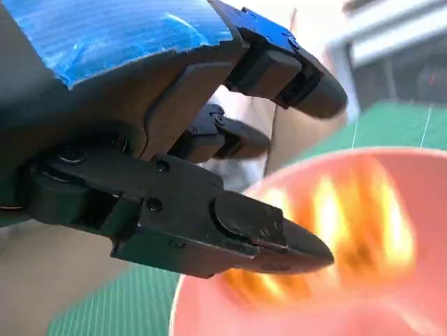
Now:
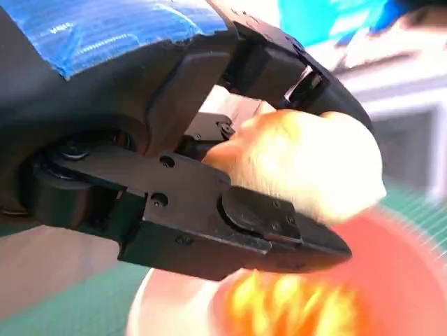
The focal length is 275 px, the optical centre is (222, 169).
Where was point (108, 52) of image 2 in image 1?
moved
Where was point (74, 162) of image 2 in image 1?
on the gripper
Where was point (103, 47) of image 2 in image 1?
moved
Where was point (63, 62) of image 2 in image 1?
moved
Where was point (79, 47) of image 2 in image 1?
moved
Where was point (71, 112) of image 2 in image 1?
on the gripper
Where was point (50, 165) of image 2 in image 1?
on the gripper
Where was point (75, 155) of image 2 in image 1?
on the gripper
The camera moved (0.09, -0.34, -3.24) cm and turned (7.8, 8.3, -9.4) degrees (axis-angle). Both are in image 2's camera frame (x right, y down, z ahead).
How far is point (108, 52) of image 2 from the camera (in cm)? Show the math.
In image 1: it moved, so can't triangulate
Estimated depth ≈ 5.2 cm
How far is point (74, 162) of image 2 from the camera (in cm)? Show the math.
In image 1: it moves with the camera, so can't triangulate
Estimated depth ≈ 5.8 cm
